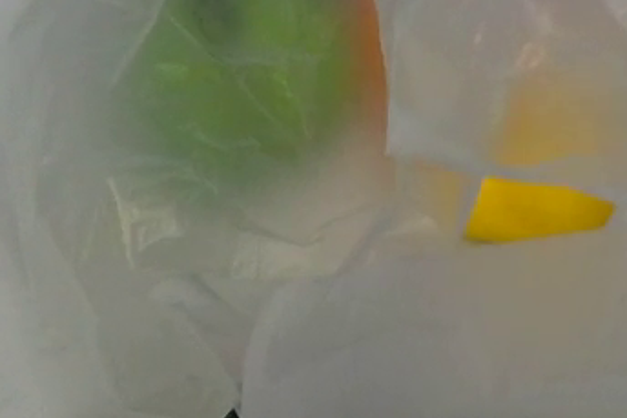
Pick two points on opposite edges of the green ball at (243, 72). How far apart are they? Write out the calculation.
Physical size: about 9.5 cm
Endpoints: (131, 103), (351, 44)
Size in pixels = sqrt((351 - 131)^2 + (103 - 44)^2) = 228 px
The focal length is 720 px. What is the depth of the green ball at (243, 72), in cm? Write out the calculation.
Distance from the camera = focal length * physical size / size in pixels = 720 * 9.5 / 228 = 30.0 cm
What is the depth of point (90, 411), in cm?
24.1
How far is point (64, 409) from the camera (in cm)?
23.8
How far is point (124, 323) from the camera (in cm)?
24.5
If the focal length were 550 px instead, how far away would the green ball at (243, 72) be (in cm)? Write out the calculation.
Distance from the camera = focal length * physical size / size in pixels = 550 * 9.5 / 228 = 22.9 cm
